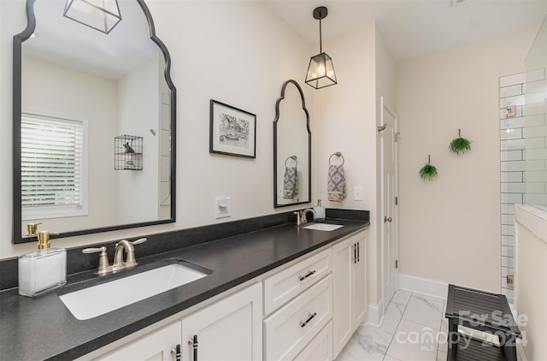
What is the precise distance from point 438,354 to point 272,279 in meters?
1.63

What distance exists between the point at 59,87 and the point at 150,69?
409 mm

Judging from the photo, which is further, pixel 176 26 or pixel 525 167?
pixel 525 167

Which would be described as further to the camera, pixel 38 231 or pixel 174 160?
pixel 174 160

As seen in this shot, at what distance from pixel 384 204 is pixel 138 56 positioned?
89.9 inches

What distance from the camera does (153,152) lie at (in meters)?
1.25

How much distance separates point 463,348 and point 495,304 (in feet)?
1.26

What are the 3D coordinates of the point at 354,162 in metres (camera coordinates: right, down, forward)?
(0.76, -0.17, 2.33)

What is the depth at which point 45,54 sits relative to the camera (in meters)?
0.95

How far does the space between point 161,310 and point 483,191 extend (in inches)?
121

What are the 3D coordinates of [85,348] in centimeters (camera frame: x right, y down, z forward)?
(-42, 37, 56)

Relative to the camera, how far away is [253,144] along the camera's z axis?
1.85 m

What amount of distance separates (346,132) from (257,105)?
94 cm

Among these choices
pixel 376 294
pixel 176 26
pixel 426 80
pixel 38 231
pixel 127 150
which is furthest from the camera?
pixel 426 80

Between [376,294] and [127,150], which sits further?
[376,294]

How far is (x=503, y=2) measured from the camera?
79.3 inches

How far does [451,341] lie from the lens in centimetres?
153

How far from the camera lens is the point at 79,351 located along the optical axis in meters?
0.55

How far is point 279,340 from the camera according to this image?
1.14m

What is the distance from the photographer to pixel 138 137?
3.95 ft

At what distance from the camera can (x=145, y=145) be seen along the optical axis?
4.02 ft

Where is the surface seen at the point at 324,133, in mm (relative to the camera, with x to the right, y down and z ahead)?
(516, -472, 2531)

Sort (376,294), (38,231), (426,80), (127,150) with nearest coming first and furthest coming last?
(38,231) → (127,150) → (376,294) → (426,80)
